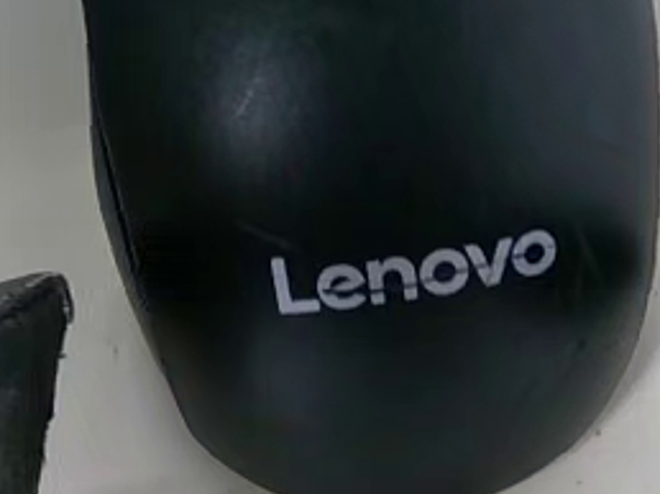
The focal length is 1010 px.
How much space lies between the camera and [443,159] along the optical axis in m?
0.10

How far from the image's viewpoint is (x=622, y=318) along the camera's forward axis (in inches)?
4.13

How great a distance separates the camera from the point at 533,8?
101mm

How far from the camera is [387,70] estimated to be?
97 millimetres

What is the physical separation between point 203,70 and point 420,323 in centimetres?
3.3

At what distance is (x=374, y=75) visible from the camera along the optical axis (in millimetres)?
97

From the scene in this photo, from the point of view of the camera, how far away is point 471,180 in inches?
3.77

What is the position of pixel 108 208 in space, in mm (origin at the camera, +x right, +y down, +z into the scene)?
(-24, -4, 109)

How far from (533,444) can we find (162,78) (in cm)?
5.3

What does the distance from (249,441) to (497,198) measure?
0.04m

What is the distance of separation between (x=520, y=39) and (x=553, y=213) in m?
0.02

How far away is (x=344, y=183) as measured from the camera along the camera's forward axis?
3.75 inches

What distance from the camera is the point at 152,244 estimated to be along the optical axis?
10.2 centimetres

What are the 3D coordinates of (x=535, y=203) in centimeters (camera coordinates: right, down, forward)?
(2.0, -0.4, 9.7)

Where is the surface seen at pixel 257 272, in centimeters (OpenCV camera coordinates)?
(-0.7, 0.2, 9.7)

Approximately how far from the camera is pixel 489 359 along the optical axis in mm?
99
